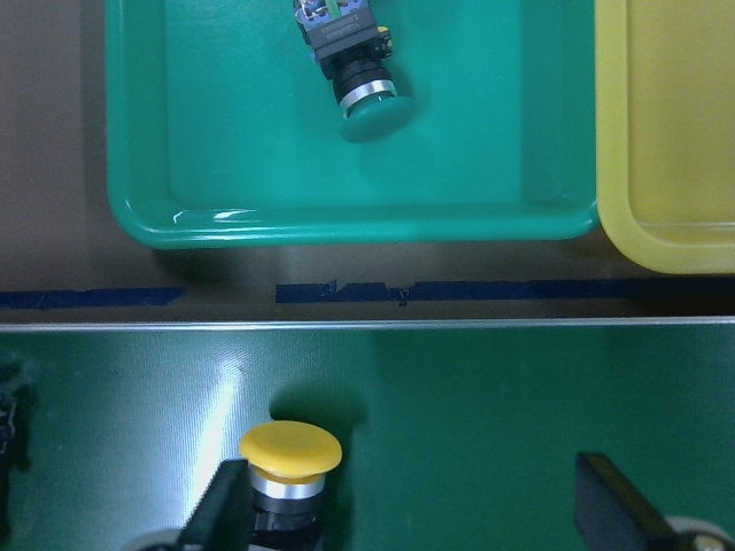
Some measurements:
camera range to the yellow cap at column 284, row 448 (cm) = 20.1
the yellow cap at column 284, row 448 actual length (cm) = 3.9
